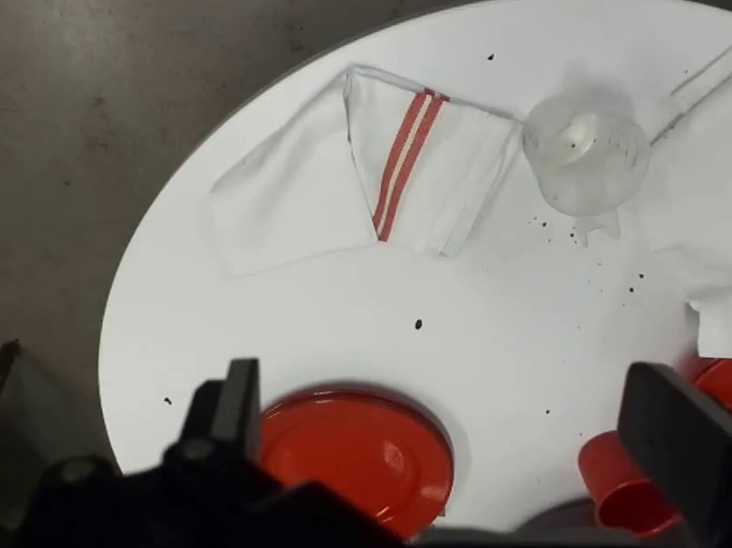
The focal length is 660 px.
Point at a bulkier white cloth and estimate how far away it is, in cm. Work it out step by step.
Position in the image: (379, 170)
Opposite edges: (220, 178), (516, 151)
Apparent size = √((516 - 220)² + (178 - 151)²) = 297 px
Actual size ≈ 26.5 cm
Depth = focal length × actual size / apparent size = 660 × 26.5 / 297 = 58.9 cm
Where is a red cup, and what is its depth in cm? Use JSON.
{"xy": [632, 507], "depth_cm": 72.2}
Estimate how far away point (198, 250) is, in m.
0.657
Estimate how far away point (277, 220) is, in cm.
63.0
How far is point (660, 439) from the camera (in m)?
0.142
